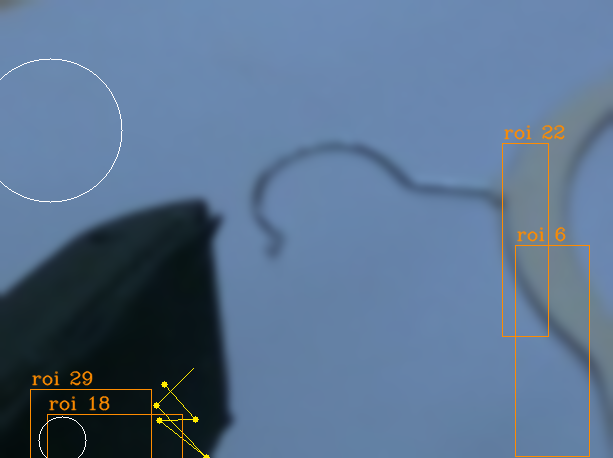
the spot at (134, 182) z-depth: 13 inches
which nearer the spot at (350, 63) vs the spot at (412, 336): the spot at (412, 336)
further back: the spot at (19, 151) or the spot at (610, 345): the spot at (19, 151)
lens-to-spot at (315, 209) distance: 13 inches
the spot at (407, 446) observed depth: 10 inches
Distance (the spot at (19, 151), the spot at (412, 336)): 6 inches
